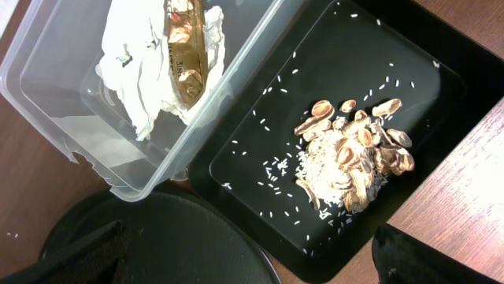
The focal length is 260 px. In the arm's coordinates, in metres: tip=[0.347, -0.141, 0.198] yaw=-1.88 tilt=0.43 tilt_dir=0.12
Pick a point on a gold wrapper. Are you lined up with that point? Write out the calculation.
Gold wrapper: at (186, 16)
Where the gripper would land: (284, 164)
Offset right in the picture ≈ -0.104 m
Offset up in the picture ≈ 0.161 m
Picture right, in the arm's axes = (cos(yaw), sin(yaw)) = (cos(-1.88), sin(-1.88)) = (-0.304, -0.953)
Picture up, in the arm's axes = (-sin(yaw), cos(yaw)) = (0.953, -0.304)
Move = offset right × picture right + offset up × picture up = -0.104 × (-0.304, -0.953) + 0.161 × (0.953, -0.304) = (0.185, 0.050) m
Goal = tip + move = (0.347, -0.141) + (0.185, 0.050) = (0.532, -0.091) m
Length of the move = √(0.185² + 0.050²) = 0.192 m
Lined up (within 0.02 m)? 0.192 ≥ 0.02, so no
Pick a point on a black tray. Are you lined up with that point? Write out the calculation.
Black tray: at (347, 50)
Where the gripper would land: (284, 164)
Offset right in the picture ≈ 0.066 m
Offset up in the picture ≈ 0.124 m
Picture right, in the arm's axes = (cos(yaw), sin(yaw)) = (cos(-1.88), sin(-1.88)) = (-0.304, -0.953)
Picture up, in the arm's axes = (-sin(yaw), cos(yaw)) = (0.953, -0.304)
Move = offset right × picture right + offset up × picture up = 0.066 × (-0.304, -0.953) + 0.124 × (0.953, -0.304) = (0.098, -0.101) m
Goal = tip + move = (0.347, -0.141) + (0.098, -0.101) = (0.445, -0.242) m
Length of the move = √(0.098² + (-0.101)²) = 0.141 m
Lined up (within 0.02 m)? 0.141 ≥ 0.02, so no
